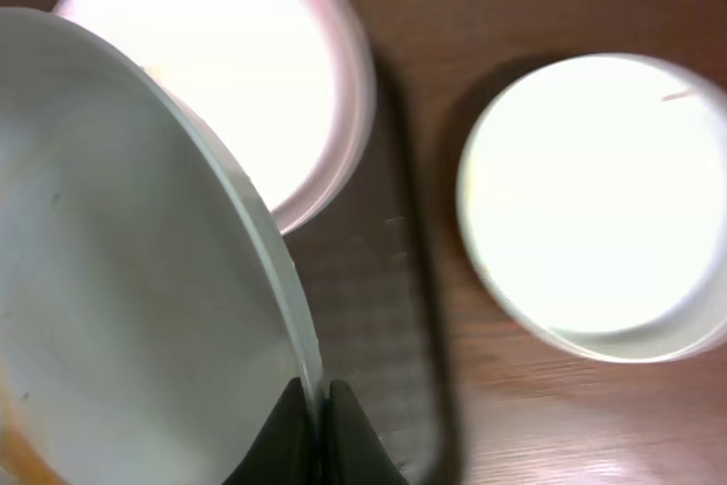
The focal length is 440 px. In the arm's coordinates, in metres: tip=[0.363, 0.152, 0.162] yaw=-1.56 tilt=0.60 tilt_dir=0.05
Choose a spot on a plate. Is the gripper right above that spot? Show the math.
Plate: pixel (92, 270)
Going straight down, the gripper lands at: (324, 346)
Gap right in the picture ≈ -0.069 m
Gap up in the picture ≈ 0.031 m
Picture right, in the arm's axes = (cos(yaw), sin(yaw)) = (cos(-1.56), sin(-1.56)) = (0.011, -1.000)
Picture up, in the arm's axes = (-sin(yaw), cos(yaw)) = (1.000, 0.011)
Move = gap right × picture right + gap up × picture up = -0.069 × (0.011, -1.000) + 0.031 × (1.000, 0.011) = (0.030, 0.069) m
New position = tip + move = (0.363, 0.152) + (0.030, 0.069) = (0.393, 0.221) m
Distance to move = √(0.030² + 0.069²) = 0.075 m
Lined up (within 0.02 m)? 0.075 ≥ 0.02, so no
